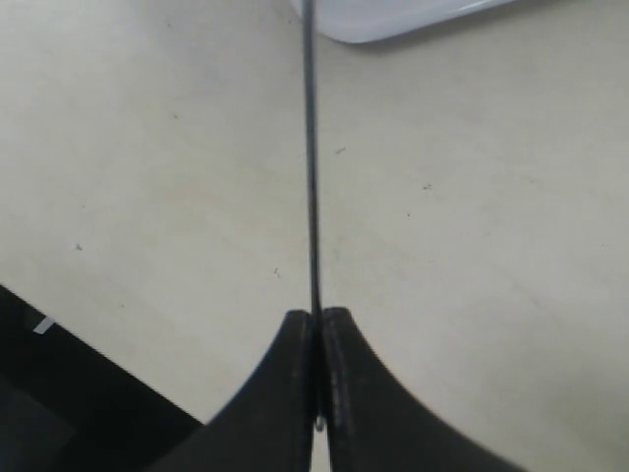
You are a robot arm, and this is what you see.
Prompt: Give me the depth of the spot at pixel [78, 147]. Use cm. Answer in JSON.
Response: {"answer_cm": 23.9}

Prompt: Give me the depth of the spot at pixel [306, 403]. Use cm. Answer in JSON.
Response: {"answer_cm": 7.8}

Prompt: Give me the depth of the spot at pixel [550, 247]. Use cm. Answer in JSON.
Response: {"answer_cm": 19.3}

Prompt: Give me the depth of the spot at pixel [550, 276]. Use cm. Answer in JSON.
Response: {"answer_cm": 19.6}

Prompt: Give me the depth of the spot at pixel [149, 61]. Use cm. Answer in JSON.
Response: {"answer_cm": 21.9}

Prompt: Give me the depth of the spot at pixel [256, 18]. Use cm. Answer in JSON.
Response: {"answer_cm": 20.2}

